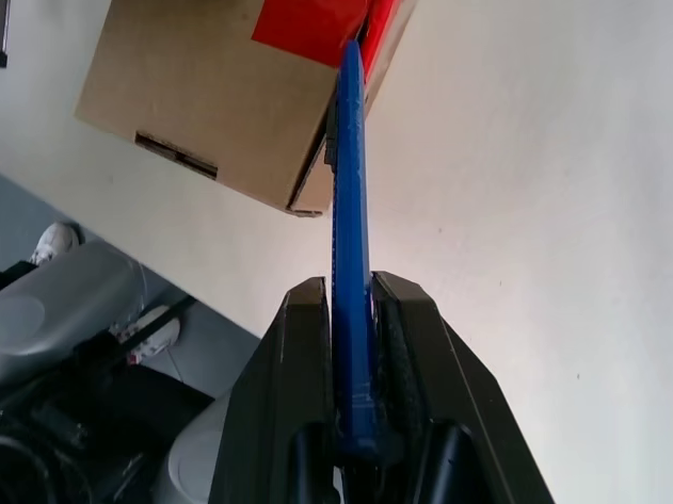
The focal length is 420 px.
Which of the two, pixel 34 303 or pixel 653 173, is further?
pixel 34 303

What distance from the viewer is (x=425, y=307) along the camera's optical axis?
7.5 cm

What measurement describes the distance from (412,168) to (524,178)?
51 mm

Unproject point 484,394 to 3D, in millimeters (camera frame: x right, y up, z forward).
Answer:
(22, -21, 63)

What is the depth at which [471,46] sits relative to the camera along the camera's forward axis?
7.71 inches

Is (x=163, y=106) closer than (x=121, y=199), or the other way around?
(x=163, y=106)

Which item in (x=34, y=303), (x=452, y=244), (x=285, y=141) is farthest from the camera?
(x=34, y=303)

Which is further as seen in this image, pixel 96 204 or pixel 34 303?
pixel 34 303

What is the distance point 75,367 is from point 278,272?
14.01 inches

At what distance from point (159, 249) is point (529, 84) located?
207 mm

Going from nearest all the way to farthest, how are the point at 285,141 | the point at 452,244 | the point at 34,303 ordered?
the point at 285,141, the point at 452,244, the point at 34,303

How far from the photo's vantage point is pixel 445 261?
20.7 centimetres

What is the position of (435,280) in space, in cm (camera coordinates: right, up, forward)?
(4.8, -1.4, 20.9)

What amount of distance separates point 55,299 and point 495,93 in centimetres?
44.8

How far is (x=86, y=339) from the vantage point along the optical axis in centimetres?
45.3

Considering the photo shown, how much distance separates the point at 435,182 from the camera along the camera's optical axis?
0.205m

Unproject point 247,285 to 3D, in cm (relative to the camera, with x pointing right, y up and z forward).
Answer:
(-4.9, -1.8, 22.8)

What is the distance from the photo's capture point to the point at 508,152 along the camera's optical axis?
7.74 inches

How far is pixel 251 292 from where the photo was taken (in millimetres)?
228

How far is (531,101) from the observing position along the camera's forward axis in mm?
193

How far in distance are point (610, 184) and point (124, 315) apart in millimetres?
501

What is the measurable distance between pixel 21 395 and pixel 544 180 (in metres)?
0.484

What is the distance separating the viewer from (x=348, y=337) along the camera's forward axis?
0.240 feet
